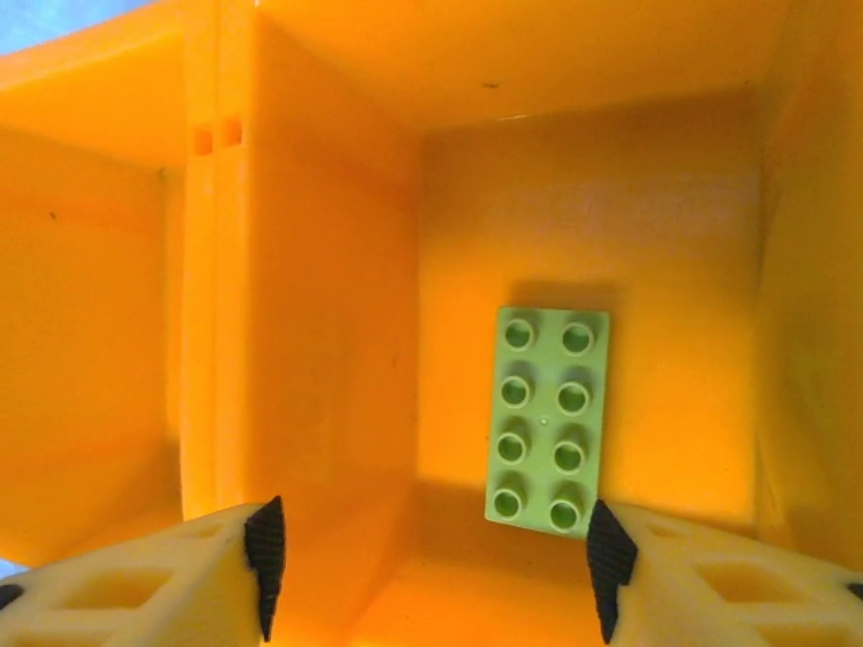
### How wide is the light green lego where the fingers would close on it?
30 mm.

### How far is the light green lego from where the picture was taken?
148 mm.

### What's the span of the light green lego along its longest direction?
62 mm.

